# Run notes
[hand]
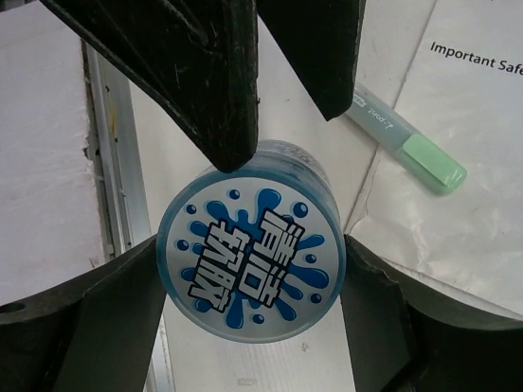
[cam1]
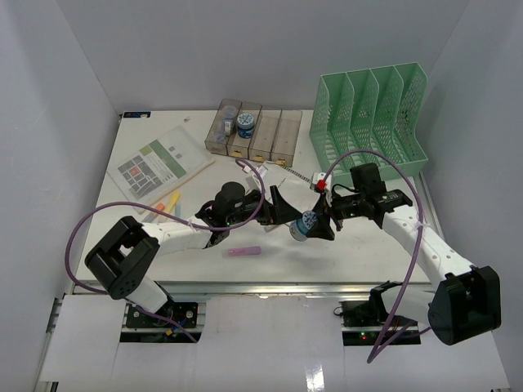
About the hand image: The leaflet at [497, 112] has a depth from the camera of 26 cm.
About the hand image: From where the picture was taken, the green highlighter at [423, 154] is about 25 cm away.
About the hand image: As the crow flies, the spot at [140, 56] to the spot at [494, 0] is 29 cm.
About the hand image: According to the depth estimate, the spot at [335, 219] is 12 cm from the camera.
